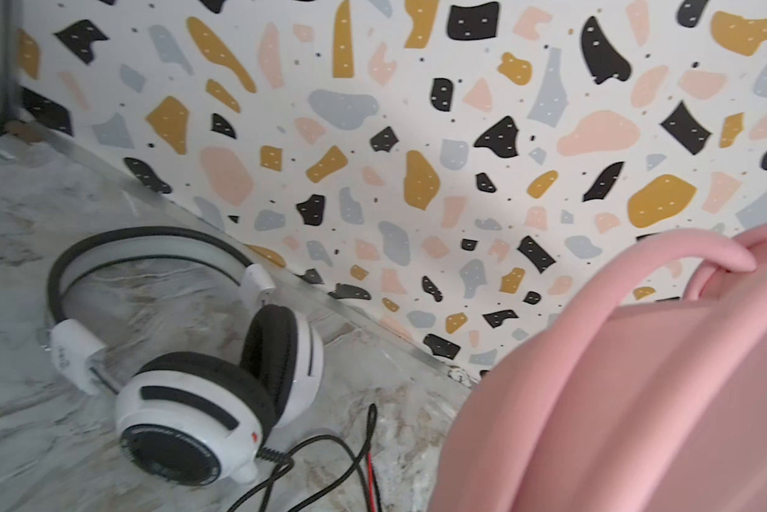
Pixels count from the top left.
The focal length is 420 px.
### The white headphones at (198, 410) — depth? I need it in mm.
274 millimetres

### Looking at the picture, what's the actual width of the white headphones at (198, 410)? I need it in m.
0.159 metres

